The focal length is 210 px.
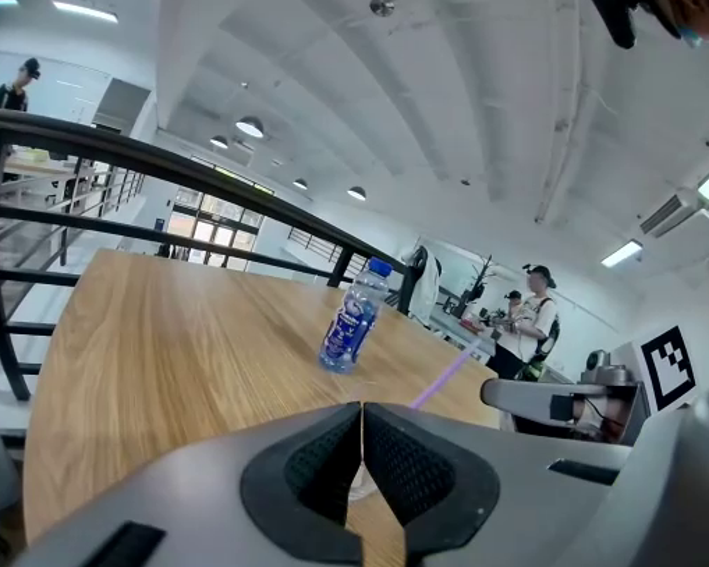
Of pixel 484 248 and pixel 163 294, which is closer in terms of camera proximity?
pixel 163 294

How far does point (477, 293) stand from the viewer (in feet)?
9.223

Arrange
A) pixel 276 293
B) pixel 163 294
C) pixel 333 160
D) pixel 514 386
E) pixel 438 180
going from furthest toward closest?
pixel 333 160 → pixel 438 180 → pixel 276 293 → pixel 163 294 → pixel 514 386

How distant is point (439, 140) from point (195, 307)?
4.867 metres

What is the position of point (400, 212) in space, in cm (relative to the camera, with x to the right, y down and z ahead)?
(125.0, -196.8, 562.0)

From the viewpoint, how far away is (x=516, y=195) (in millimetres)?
3895

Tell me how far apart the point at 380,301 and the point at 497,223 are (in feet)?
17.669

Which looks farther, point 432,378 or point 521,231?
point 521,231

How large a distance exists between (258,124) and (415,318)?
3.951m

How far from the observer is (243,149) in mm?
5282

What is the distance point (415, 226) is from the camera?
17.577 feet

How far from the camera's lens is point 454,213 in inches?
191.95

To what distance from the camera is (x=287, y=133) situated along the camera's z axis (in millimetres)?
5007

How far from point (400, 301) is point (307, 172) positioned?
729.3cm

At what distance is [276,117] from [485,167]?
4.933 meters

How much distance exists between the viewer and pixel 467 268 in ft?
15.406

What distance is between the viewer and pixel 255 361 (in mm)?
288

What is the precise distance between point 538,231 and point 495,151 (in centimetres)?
213.3

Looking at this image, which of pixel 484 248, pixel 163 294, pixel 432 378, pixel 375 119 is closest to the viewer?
pixel 163 294

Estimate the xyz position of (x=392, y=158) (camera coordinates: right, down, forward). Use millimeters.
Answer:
(945, -3246, 5020)

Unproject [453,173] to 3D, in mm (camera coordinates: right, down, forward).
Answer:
(2331, -2674, 4514)

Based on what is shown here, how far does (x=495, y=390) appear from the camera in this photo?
0.488ft

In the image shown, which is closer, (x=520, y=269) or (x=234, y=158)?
(x=520, y=269)
